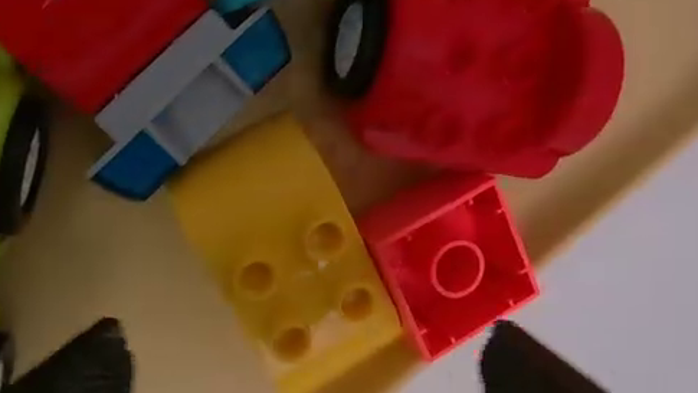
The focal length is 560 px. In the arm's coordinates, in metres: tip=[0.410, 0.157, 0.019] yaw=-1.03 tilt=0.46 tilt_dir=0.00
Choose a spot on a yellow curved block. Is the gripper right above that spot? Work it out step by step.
Yellow curved block: pixel (262, 210)
Where the gripper would land: (276, 305)
Error right in the picture ≈ -0.002 m
Error up in the picture ≈ 0.020 m
Picture right, in the arm's axes = (cos(yaw), sin(yaw)) = (cos(-1.03), sin(-1.03)) = (0.515, -0.857)
Picture up, in the arm's axes = (-sin(yaw), cos(yaw)) = (0.857, 0.515)
Move = error right * picture right + error up * picture up = -0.002 * (0.515, -0.857) + 0.020 * (0.857, 0.515) = (0.016, 0.012) m
Goal = tip + move = (0.410, 0.157) + (0.016, 0.012) = (0.426, 0.169) m
Distance to move = sqrt(0.016^2 + 0.012^2) = 0.02000 m
Lined up (within 0.02 m)? 0.02000 >= 0.02, so no
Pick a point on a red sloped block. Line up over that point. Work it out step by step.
Red sloped block: pixel (443, 244)
Where the gripper would land: (276, 305)
Error right in the picture ≈ 0.038 m
Error up in the picture ≈ 0.011 m
Picture right, in the arm's axes = (cos(yaw), sin(yaw)) = (cos(-1.03), sin(-1.03)) = (0.515, -0.857)
Picture up, in the arm's axes = (-sin(yaw), cos(yaw)) = (0.857, 0.515)
Move = error right * picture right + error up * picture up = 0.038 * (0.515, -0.857) + 0.011 * (0.857, 0.515) = (0.029, -0.027) m
Goal = tip + move = (0.410, 0.157) + (0.029, -0.027) = (0.439, 0.130) m
Distance to move = sqrt(0.029^2 + (-0.027)^2) = 0.040 m
Lined up to begin with (within 0.02 m)? 0.040 >= 0.02, so no
